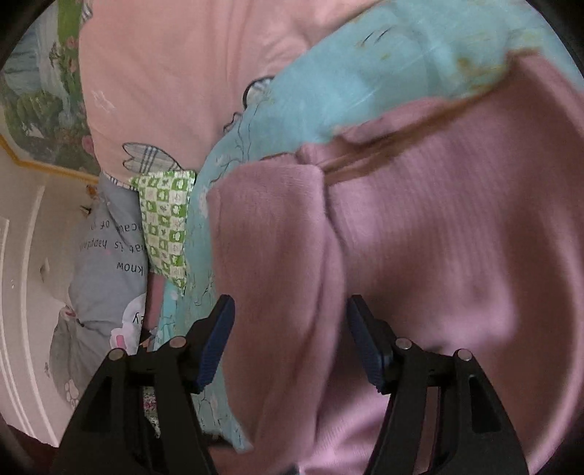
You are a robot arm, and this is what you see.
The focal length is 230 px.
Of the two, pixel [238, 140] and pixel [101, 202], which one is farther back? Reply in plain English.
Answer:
My answer is pixel [101, 202].
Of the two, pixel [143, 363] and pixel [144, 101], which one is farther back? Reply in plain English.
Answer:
My answer is pixel [144, 101].
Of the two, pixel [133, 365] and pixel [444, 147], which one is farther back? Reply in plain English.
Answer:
My answer is pixel [444, 147].
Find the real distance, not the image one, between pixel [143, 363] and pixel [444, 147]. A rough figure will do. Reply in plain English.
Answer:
It comes to 16 cm.
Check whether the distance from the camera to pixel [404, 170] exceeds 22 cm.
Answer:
no
